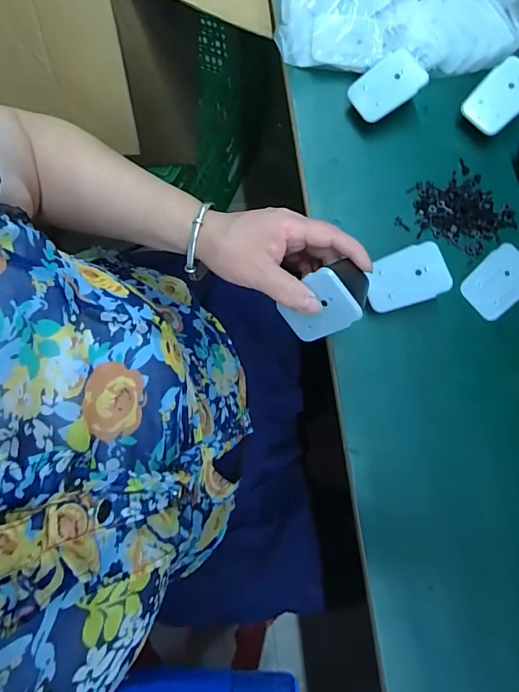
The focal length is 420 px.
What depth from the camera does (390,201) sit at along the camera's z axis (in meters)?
0.375

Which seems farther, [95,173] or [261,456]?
[261,456]

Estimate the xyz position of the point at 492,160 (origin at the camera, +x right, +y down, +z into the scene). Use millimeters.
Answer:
(231, -185, 362)

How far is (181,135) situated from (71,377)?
76.8cm

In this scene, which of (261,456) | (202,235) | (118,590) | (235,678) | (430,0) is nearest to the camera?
(118,590)

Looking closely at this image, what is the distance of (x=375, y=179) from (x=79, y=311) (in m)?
0.289

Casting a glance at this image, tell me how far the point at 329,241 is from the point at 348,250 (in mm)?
16

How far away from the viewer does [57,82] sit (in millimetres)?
378

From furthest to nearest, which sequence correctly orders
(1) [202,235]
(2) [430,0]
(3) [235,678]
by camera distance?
(3) [235,678] → (2) [430,0] → (1) [202,235]

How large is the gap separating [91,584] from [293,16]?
1.505ft

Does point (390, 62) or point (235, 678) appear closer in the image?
point (390, 62)

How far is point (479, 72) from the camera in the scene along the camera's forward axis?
357mm

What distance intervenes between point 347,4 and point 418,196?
0.197 m

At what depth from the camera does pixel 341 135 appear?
0.379m

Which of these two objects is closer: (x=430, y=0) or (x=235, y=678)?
(x=430, y=0)

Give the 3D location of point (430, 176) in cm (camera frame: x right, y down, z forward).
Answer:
(16.9, -16.9, 36.8)

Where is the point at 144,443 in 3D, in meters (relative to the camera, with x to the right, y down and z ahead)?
(-0.068, 0.051, 0.281)

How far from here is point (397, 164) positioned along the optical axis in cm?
37.3

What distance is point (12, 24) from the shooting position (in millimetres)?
344

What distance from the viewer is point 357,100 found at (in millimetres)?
348

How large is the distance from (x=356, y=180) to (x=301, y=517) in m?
0.443

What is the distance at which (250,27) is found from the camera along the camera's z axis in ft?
1.284

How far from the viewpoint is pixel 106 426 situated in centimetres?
26.2
